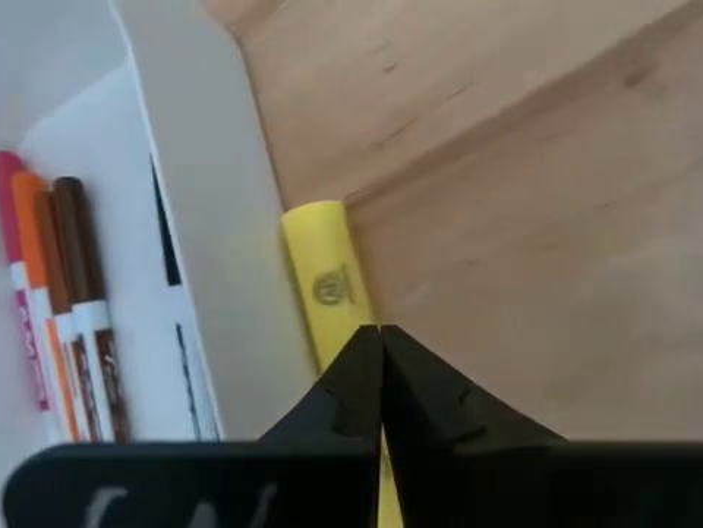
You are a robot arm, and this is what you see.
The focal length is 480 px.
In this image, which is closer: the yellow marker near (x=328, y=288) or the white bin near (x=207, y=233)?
The white bin.

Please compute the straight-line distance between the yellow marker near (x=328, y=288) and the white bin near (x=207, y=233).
4.0 centimeters.

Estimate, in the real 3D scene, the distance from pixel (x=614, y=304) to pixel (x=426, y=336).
4.9 centimeters.

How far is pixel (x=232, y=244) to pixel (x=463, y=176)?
6.6 centimeters.

